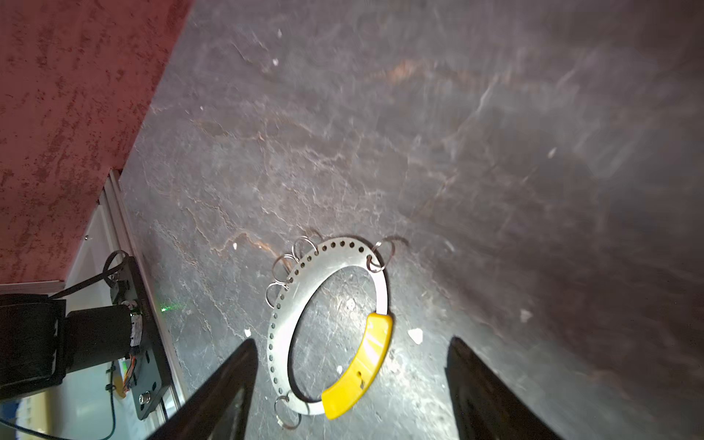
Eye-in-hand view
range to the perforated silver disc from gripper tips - 3.9 inches
